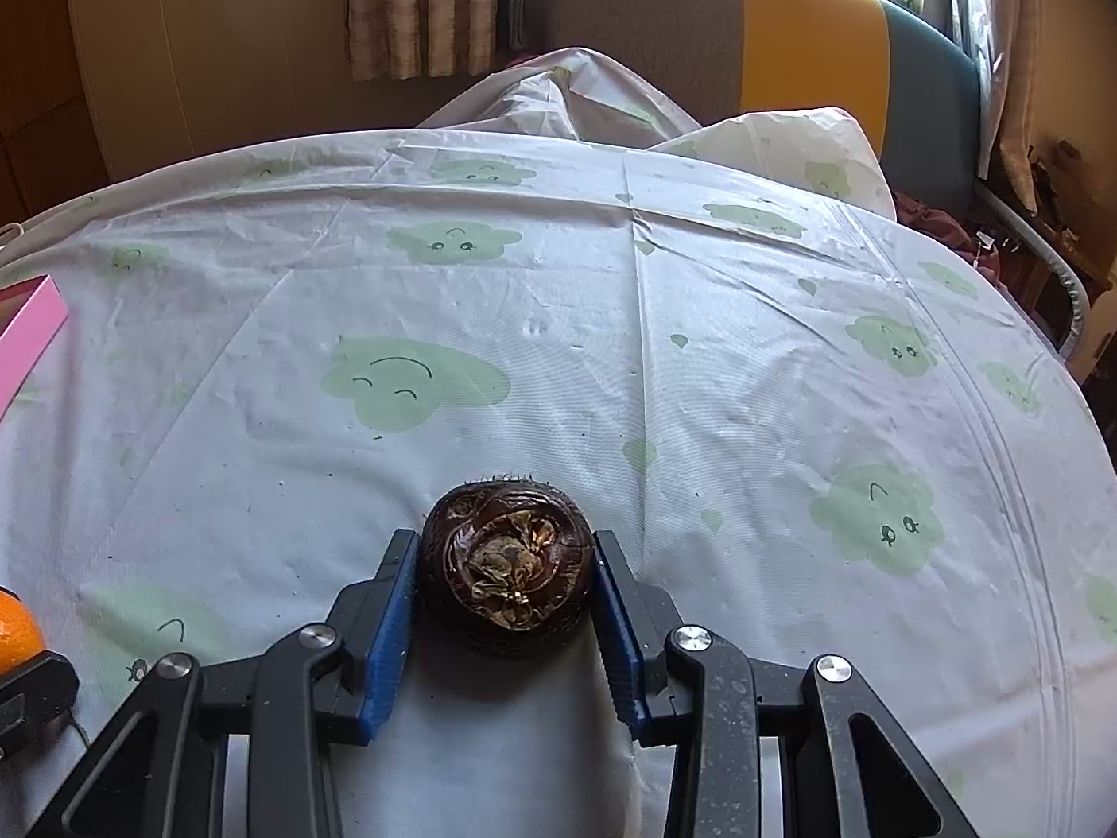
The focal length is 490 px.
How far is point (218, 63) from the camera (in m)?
0.901
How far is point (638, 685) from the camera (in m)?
0.071
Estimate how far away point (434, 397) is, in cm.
16.3
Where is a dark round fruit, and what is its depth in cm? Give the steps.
Pixel: (507, 548)
Edge pixels: (419, 554), (590, 579)
Size in pixels = √((590 − 419)² + (579 − 554)²) = 173 px
Physical size ≈ 3.9 cm
Distance from the camera = focal length × physical size / size in pixels = 490 × 3.9 / 173 = 11.0 cm
